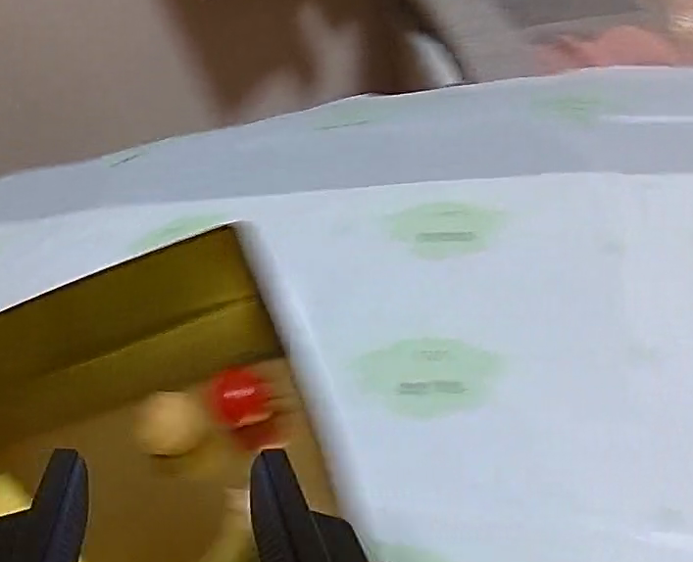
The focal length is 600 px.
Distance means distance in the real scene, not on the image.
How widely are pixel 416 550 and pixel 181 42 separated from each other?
1.188 meters

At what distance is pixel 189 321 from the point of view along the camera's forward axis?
1.018ft

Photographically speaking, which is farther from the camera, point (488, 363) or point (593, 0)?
point (593, 0)

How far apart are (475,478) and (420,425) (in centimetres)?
3.4

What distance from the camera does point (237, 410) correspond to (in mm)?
243

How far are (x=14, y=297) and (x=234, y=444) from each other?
22.3 centimetres

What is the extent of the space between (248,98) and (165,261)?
106.3cm

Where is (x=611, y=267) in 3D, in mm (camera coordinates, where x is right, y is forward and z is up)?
(130, 272, 7)

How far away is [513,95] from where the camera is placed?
0.389m

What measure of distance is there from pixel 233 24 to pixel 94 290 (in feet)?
3.332

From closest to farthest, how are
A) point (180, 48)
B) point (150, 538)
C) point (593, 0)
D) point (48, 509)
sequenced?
point (48, 509) < point (150, 538) < point (593, 0) < point (180, 48)

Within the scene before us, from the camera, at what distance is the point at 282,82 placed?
1252 millimetres

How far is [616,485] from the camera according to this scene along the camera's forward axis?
0.201 meters

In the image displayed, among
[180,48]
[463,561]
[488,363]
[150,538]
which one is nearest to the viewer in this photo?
[463,561]

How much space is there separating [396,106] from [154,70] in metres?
0.958

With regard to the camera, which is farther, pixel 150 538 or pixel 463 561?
pixel 150 538

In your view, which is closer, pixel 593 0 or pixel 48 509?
pixel 48 509

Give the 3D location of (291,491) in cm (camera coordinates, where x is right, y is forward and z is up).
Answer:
(-0.9, 10.3, -3.7)

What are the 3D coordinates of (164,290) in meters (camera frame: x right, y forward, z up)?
(-0.094, 0.300, -0.005)

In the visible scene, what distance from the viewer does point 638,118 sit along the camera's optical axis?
34.0 cm

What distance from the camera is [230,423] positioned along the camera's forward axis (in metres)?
0.243

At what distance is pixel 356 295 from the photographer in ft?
0.985

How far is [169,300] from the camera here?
30.4 centimetres
